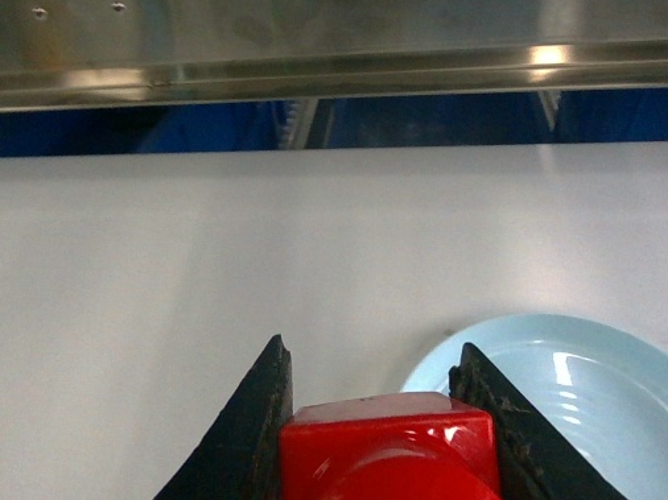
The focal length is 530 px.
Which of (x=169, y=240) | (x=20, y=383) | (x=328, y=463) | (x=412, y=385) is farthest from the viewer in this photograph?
(x=169, y=240)

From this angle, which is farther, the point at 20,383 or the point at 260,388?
the point at 20,383

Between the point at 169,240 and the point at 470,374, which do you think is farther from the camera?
the point at 169,240

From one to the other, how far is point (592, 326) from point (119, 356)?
297 millimetres

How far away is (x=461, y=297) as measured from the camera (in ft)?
1.148

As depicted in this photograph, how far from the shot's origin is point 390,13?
315mm

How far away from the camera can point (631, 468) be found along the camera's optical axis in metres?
0.273

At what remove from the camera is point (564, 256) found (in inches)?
14.23

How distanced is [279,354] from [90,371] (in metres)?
0.300

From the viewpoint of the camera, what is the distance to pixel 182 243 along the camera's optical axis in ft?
1.331

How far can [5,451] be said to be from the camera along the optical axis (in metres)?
0.317

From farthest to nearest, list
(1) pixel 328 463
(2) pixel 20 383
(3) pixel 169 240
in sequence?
1. (3) pixel 169 240
2. (2) pixel 20 383
3. (1) pixel 328 463

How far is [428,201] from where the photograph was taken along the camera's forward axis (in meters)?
0.405

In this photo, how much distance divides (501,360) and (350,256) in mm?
125

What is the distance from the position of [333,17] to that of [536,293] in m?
0.218

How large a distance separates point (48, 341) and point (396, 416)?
357 millimetres

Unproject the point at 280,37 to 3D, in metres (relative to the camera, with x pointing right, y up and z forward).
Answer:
(-0.034, 0.137, 0.333)

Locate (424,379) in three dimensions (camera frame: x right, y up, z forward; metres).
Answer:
(0.051, -0.073, 0.300)

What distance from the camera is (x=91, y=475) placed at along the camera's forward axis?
0.304m

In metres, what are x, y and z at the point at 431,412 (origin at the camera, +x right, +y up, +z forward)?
(0.014, -0.024, 0.078)

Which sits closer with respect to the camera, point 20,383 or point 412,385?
point 412,385

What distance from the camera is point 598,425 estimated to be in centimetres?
28.7

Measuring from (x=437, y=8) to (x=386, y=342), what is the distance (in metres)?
0.206
